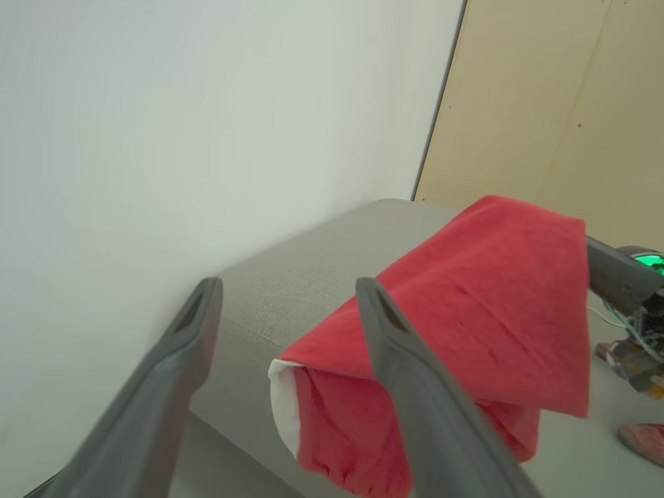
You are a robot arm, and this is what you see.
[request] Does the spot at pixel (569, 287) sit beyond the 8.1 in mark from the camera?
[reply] No
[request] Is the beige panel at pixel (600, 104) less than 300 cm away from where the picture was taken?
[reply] Yes
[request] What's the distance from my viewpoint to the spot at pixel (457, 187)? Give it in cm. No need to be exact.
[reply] 167 cm
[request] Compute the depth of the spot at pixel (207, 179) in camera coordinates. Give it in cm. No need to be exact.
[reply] 60 cm
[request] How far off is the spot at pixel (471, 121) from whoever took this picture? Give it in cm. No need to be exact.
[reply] 161 cm
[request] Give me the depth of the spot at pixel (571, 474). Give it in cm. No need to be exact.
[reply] 78 cm
